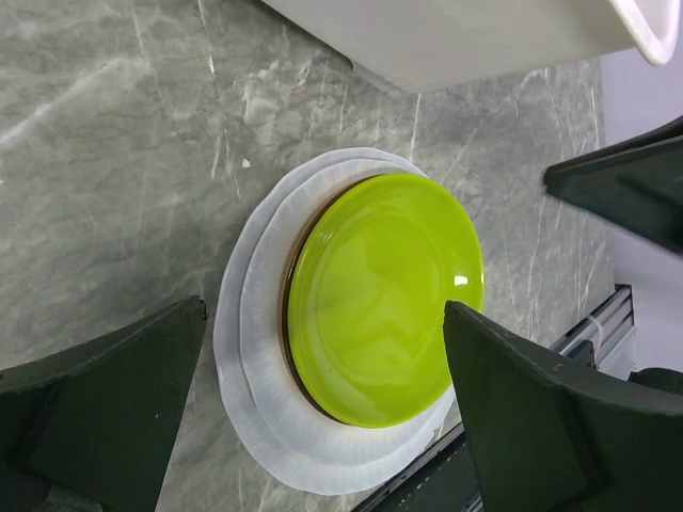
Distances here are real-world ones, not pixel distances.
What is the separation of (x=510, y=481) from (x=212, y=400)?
184 mm

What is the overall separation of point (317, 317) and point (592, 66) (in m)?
0.586

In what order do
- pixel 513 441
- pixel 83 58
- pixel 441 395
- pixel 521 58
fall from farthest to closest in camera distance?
pixel 441 395, pixel 521 58, pixel 83 58, pixel 513 441

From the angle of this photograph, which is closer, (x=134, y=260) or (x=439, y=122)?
(x=134, y=260)

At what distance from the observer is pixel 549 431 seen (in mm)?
74

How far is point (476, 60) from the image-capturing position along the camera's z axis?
23.4cm

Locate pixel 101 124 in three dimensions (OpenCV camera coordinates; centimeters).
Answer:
(-11.3, -6.4, 19.7)

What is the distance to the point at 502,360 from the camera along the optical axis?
9.5cm

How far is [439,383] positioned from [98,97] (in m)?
0.253

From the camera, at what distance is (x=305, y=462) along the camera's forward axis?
222 millimetres

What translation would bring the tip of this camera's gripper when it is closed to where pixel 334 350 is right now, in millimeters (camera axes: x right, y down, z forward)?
(3, 34, 85)

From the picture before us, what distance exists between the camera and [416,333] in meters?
0.278

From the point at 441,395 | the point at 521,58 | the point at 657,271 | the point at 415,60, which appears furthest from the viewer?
the point at 657,271

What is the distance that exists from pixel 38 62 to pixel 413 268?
0.223 meters

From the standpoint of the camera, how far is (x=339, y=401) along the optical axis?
230 mm

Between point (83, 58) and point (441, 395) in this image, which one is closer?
point (83, 58)

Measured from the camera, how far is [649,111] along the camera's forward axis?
597mm

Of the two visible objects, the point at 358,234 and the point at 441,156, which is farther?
the point at 441,156

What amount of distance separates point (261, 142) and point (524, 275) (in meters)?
0.338

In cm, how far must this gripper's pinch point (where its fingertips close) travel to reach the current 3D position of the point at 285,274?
6.3

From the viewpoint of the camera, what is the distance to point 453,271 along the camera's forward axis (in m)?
0.290

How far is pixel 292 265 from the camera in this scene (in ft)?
0.681

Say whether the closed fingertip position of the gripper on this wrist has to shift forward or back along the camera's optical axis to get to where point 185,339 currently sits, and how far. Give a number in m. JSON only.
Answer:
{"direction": "back", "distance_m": 0.019}

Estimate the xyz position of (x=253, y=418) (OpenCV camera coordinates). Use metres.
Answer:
(-0.042, 0.078, 0.202)

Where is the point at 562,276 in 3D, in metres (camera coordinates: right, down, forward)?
(0.281, 0.023, 0.523)

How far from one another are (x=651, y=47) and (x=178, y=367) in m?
0.235

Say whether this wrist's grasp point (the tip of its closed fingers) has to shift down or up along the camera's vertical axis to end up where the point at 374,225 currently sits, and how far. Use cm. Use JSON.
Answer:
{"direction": "up", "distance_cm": 3.7}
